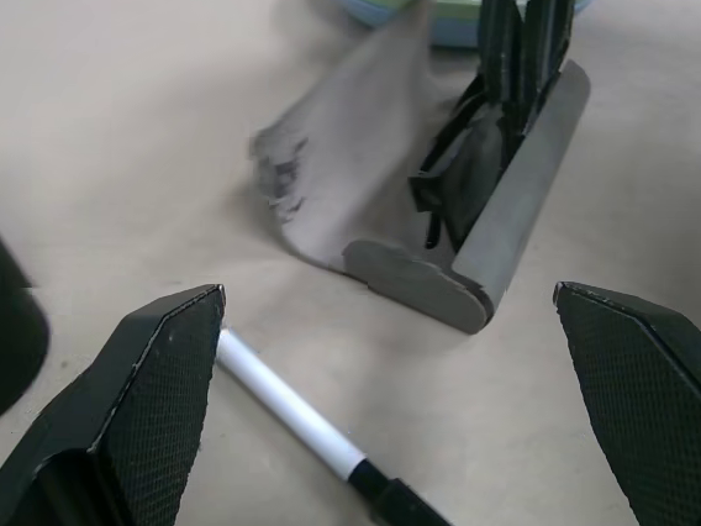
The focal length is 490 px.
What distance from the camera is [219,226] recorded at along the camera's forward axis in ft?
0.60

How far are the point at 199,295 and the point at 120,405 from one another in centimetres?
3.1

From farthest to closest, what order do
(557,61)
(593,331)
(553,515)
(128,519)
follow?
(557,61)
(553,515)
(593,331)
(128,519)

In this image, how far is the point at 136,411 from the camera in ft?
0.21

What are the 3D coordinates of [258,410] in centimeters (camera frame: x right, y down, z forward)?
(-2.6, 4.2, 14.0)

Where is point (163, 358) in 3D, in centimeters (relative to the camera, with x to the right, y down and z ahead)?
(-2.8, 1.4, 7.2)

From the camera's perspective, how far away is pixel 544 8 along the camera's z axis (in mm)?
155

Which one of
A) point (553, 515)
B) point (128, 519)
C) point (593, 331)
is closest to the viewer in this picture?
point (128, 519)

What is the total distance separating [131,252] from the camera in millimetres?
175

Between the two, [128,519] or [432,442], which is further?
[432,442]

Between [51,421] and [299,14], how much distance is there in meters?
0.28

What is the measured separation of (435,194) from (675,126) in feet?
0.48

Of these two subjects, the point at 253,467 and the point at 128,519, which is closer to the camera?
the point at 128,519

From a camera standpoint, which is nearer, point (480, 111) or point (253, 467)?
point (253, 467)

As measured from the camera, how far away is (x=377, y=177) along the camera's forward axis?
0.20 metres

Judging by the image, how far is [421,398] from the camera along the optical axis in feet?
0.47

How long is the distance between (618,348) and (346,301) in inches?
3.79

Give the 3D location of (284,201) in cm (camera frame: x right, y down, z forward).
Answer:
(-2.4, -2.2, 17.7)

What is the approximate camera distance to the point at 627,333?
7.6 centimetres

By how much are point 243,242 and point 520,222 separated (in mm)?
97

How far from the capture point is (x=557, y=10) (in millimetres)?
156

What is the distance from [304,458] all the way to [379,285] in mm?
61

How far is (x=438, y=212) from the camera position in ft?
0.53
